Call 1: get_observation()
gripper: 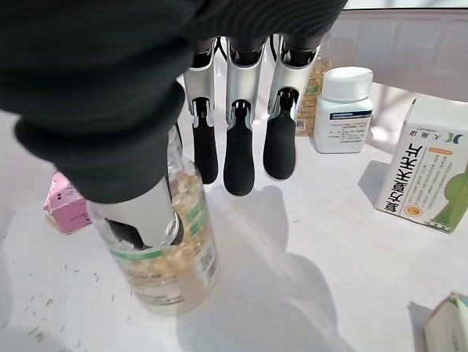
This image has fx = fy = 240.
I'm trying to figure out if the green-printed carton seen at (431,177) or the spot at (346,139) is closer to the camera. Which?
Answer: the green-printed carton seen at (431,177)
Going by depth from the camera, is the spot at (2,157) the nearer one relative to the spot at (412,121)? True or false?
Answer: false
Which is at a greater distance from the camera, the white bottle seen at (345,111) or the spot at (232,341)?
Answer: the white bottle seen at (345,111)
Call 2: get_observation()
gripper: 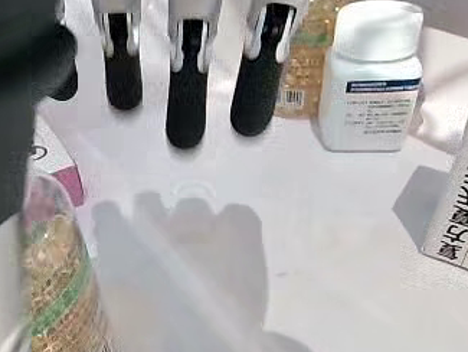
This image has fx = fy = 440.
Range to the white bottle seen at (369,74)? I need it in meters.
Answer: 0.226 m
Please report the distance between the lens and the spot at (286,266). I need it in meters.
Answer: 0.191 m
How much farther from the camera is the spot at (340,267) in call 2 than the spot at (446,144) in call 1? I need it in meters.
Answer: 0.060 m
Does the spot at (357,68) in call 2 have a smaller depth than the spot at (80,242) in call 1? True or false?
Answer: false
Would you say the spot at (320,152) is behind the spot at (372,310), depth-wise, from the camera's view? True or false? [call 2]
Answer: true
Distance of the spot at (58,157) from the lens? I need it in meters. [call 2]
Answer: 0.197 m
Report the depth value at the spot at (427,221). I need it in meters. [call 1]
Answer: 0.155 m
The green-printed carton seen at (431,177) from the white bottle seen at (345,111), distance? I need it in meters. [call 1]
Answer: 0.089 m
